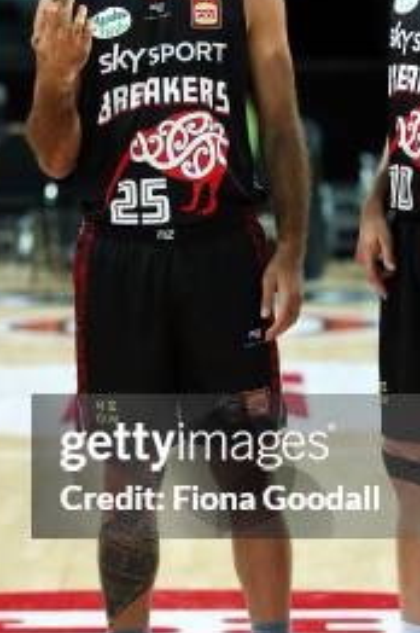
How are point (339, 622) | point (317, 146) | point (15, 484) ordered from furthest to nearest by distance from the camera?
point (317, 146) > point (15, 484) > point (339, 622)

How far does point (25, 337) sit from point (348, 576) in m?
5.28

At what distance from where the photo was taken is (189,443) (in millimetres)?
4192

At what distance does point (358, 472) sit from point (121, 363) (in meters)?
2.70

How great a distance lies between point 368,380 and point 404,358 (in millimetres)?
5090

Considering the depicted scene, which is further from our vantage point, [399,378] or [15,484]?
[15,484]

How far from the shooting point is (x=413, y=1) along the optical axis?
13.8 ft

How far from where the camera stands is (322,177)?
559 inches

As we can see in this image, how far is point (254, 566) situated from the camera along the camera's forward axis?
428cm

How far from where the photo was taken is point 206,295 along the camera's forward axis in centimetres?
419

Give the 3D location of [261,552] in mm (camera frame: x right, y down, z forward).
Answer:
(104, 472, 4258)

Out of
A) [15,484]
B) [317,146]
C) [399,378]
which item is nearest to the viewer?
[399,378]

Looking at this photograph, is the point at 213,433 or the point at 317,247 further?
the point at 317,247

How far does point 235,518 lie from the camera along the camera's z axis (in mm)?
4257

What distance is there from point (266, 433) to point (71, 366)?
18.5 ft

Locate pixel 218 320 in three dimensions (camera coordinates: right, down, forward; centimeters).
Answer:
(2, 1, 419)

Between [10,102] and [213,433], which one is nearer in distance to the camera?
[213,433]

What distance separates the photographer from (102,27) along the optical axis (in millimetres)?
4215

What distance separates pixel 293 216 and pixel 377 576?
5.80 ft

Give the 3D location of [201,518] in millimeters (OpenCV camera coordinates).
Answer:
(-18, 419, 4408)

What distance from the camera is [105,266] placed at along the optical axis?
13.8 feet

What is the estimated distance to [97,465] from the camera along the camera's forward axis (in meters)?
4.32

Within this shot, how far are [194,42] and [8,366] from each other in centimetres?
568
